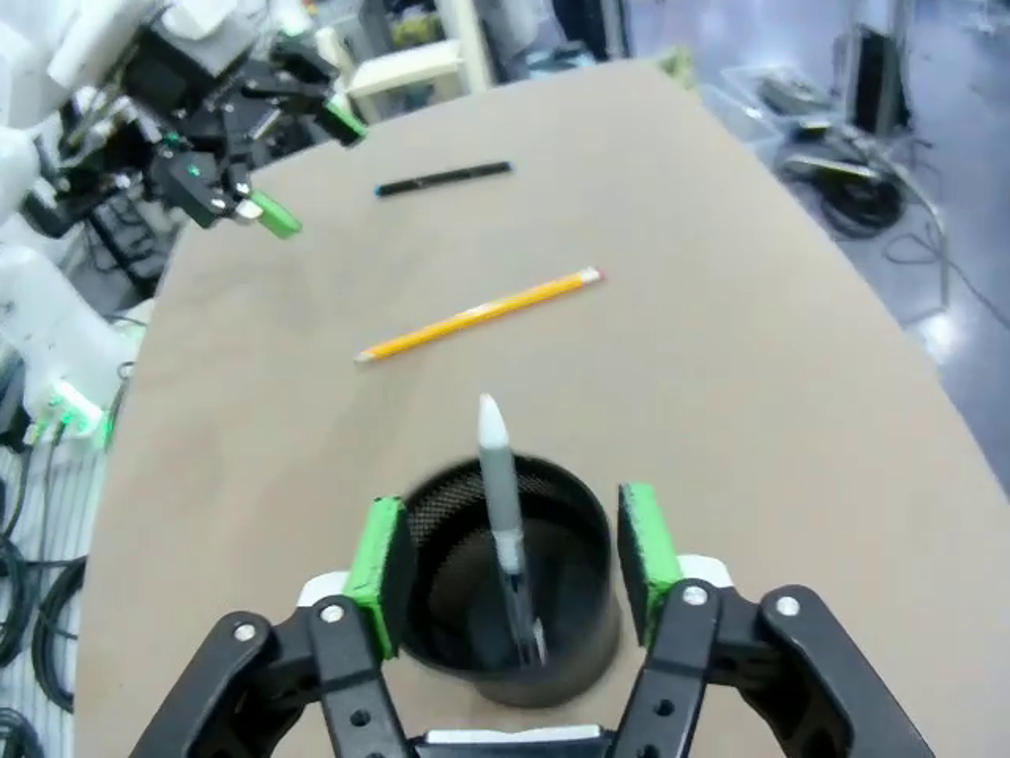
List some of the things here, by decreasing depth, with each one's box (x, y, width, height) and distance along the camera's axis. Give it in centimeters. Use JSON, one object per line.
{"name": "black pen", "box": [376, 161, 137, 36], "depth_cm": 51.3}
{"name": "yellow pencil", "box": [355, 267, 248, 96], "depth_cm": 38.6}
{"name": "black mesh pen holder", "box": [404, 456, 216, 251], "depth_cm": 23.6}

